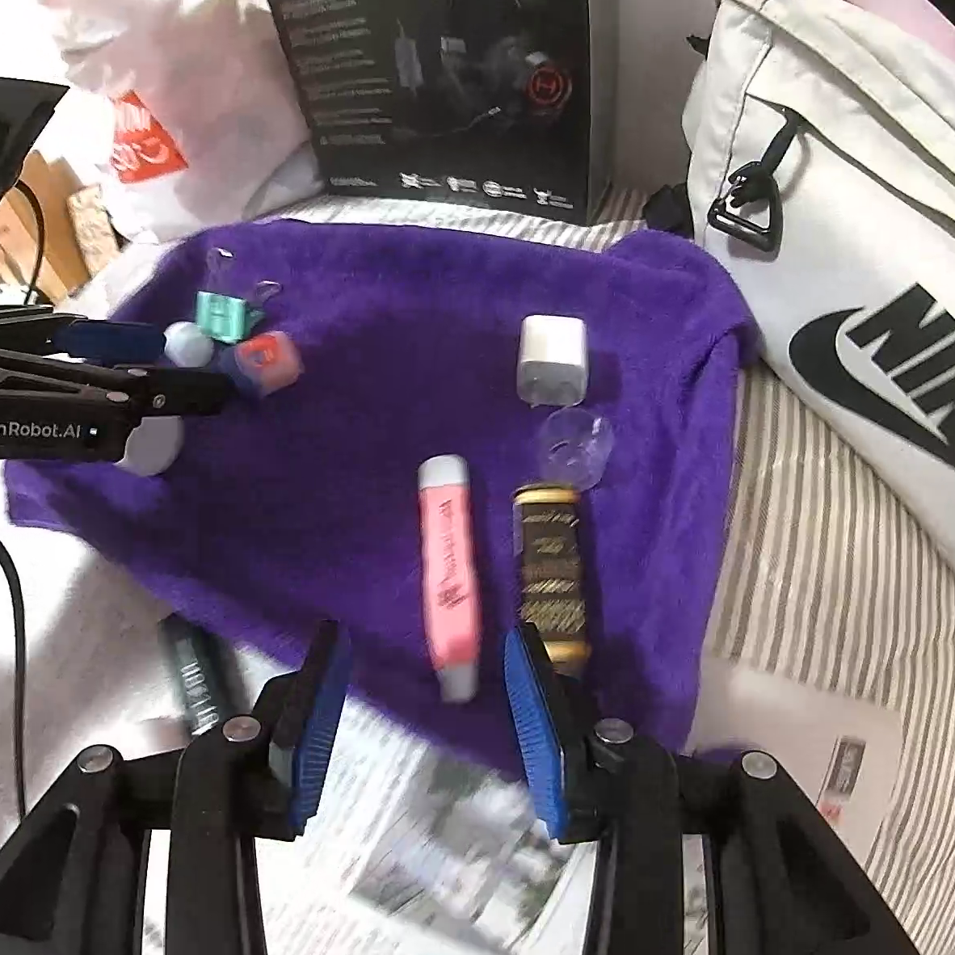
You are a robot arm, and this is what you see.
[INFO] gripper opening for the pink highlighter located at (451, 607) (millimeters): 17
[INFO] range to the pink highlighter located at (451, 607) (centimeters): 15.8
